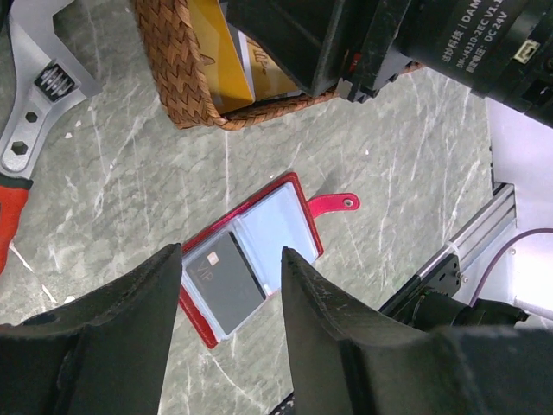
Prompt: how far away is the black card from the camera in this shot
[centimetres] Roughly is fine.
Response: 33 cm

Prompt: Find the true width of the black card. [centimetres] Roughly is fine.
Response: 5 cm

